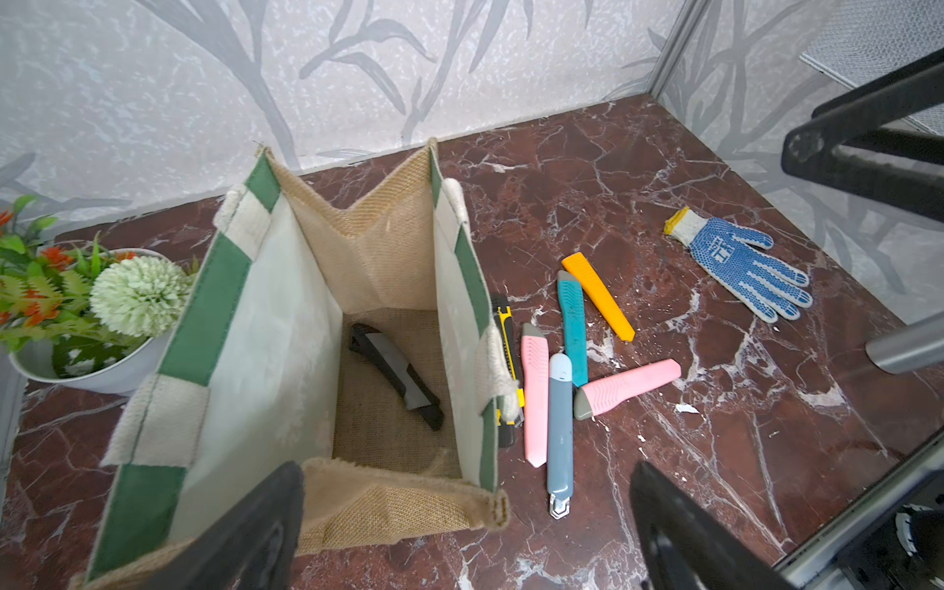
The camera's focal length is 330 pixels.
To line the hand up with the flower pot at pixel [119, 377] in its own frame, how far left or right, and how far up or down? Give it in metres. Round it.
Left: 0.31m; down: 0.11m
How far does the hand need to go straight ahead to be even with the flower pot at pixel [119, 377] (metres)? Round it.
0.17m
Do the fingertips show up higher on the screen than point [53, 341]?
No
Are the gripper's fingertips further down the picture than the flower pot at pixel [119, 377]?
Yes
